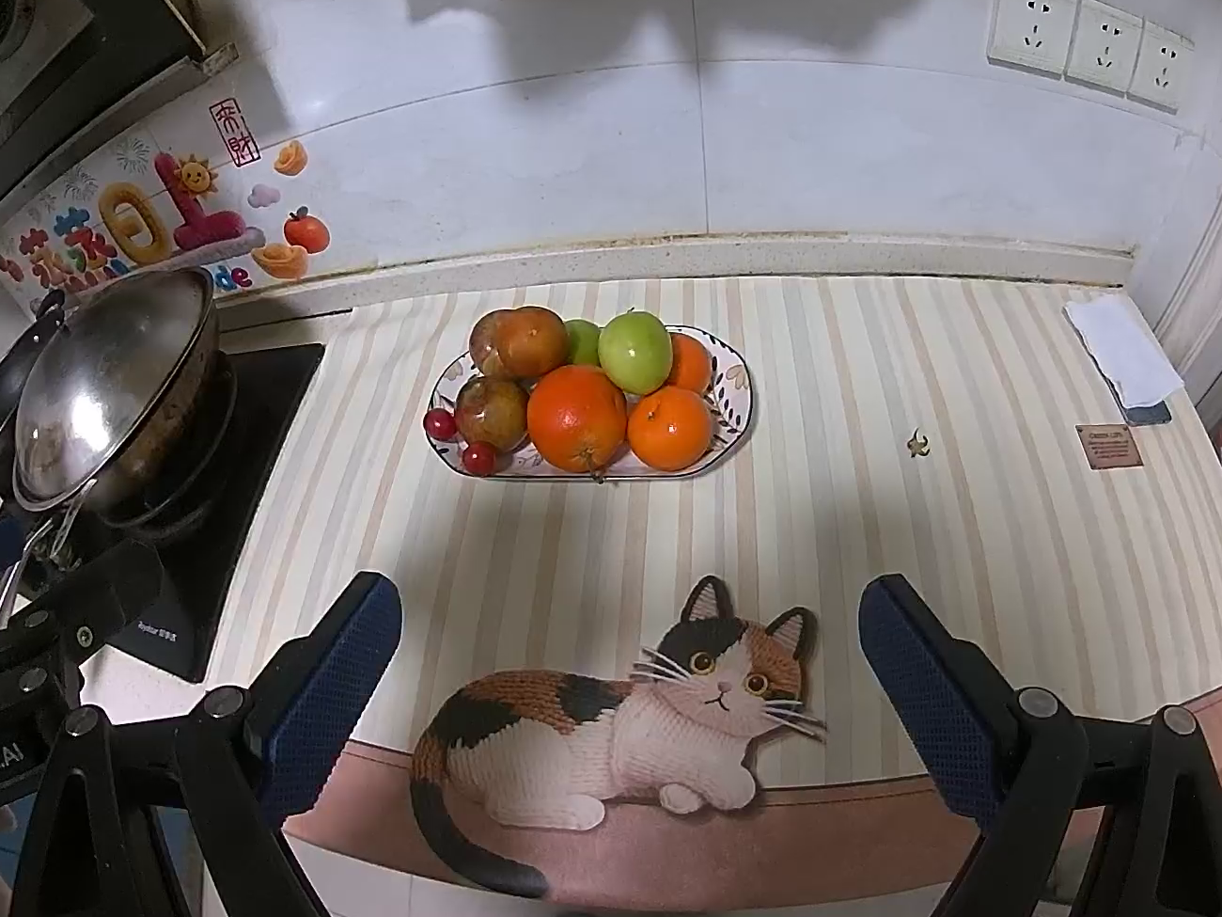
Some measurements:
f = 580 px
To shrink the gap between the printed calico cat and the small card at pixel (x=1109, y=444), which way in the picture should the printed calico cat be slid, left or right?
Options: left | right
right

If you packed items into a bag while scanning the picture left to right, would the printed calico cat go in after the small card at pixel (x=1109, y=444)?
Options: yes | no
no

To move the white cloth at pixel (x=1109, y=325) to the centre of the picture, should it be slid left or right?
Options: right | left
left

